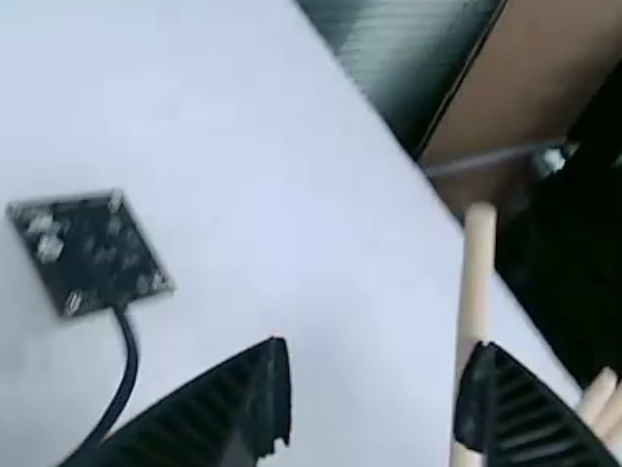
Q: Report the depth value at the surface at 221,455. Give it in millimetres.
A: 100 mm.
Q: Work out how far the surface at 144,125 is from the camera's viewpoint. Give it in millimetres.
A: 413 mm.
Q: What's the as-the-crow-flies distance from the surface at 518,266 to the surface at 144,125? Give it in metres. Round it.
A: 0.46 m.
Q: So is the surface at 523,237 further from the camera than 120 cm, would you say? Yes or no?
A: No.
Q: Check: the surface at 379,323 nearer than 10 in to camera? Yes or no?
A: No.
